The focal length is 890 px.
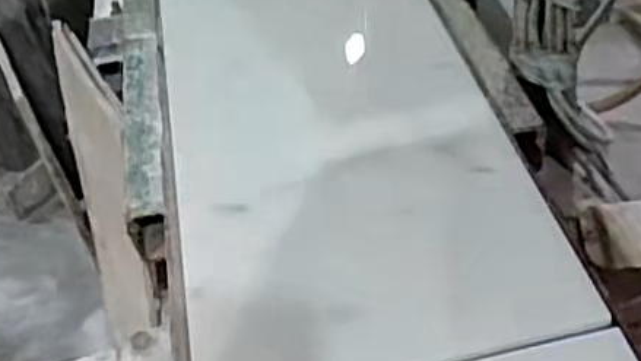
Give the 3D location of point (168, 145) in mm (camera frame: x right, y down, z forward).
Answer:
(-146, -34, 863)

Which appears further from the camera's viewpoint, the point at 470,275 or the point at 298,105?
the point at 298,105

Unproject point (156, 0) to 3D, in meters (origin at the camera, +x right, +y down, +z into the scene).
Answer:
(-0.199, -0.219, 1.086)

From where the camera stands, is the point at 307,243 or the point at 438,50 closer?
the point at 307,243

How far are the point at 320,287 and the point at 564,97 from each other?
1.226 feet

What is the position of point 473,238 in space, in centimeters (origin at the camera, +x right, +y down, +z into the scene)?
(12.3, 4.7, 71.1)

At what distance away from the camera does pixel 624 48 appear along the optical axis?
6.906 feet

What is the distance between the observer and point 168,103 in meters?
0.915

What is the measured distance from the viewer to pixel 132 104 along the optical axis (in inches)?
37.23

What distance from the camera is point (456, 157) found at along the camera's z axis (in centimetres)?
78.1

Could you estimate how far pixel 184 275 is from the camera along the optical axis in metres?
0.734

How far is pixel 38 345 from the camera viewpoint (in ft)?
5.599

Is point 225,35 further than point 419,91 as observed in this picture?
Yes

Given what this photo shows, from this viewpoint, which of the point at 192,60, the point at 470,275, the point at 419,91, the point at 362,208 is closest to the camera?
the point at 470,275

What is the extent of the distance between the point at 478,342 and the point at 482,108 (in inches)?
10.54

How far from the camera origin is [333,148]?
0.824 meters

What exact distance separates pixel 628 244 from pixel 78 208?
2.907ft

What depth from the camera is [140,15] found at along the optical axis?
1.079m

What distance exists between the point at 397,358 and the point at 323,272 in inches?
4.21

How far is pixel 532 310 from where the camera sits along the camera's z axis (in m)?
0.652

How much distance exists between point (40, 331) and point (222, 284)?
1108mm

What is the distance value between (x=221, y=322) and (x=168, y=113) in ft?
0.926

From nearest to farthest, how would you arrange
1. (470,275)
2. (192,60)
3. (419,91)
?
(470,275) → (419,91) → (192,60)
